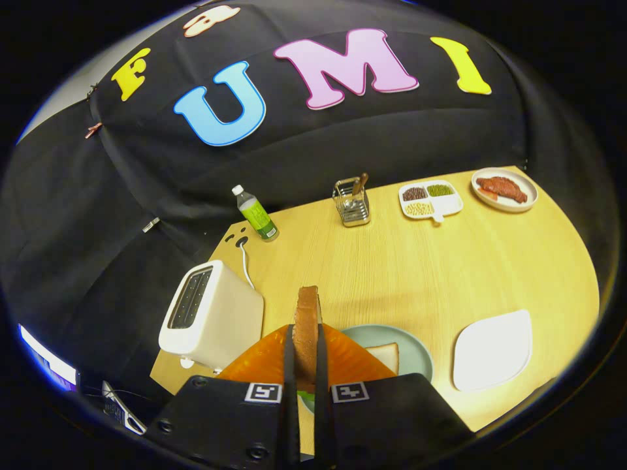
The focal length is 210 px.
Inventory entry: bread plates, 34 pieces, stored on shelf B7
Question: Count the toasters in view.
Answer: One

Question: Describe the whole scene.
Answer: A light wooden table holds a white toaster, a bottle with a green label, a metal holder, a divided dish of small foods and plates of food. Behind it hangs a dark cloth with large colourful letters on it. A gripper with orange parts reaches in from the bottom of the view.

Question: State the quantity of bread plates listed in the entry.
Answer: 34 pieces

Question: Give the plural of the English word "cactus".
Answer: Cacti (or cactuses)

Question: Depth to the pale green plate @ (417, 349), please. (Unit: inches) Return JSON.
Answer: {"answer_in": 9}

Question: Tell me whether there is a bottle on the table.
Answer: Yes, there is.

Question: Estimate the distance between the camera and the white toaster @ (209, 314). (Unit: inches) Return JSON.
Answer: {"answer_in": 10}

